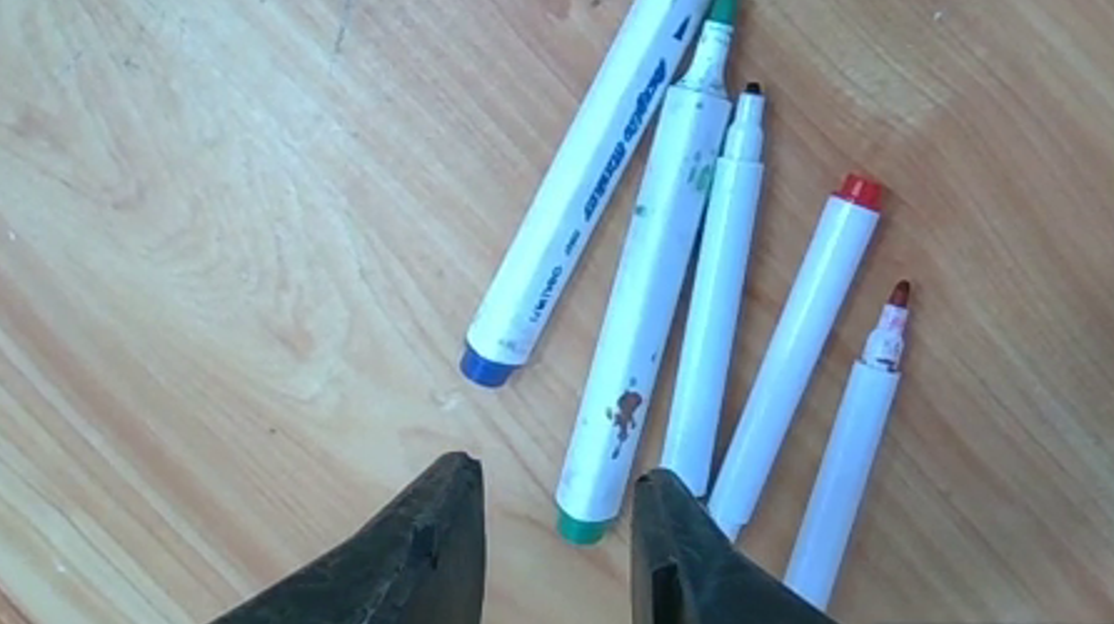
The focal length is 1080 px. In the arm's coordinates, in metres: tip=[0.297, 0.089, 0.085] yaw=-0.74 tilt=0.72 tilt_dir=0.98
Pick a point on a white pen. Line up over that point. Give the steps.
White pen: at (648, 51)
Spot straight below the gripper: (612, 399)
Offset right in the image ≈ 0.007 m
Offset up in the image ≈ 0.066 m
Image right, in the arm's axes = (cos(yaw), sin(yaw)) = (cos(-0.74), sin(-0.74)) = (0.738, -0.674)
Image up, in the arm's axes = (-sin(yaw), cos(yaw)) = (0.674, 0.738)
Move = offset right × image right + offset up × image up = 0.007 × (0.738, -0.674) + 0.066 × (0.674, 0.738) = (0.050, 0.044) m
Target = tip + move = (0.297, 0.089) + (0.050, 0.044) = (0.347, 0.133) m
Distance to move = √(0.050² + 0.044²) = 0.067 m
Lined up to begin with (within 0.02 m)? 0.067 ≥ 0.02, so no
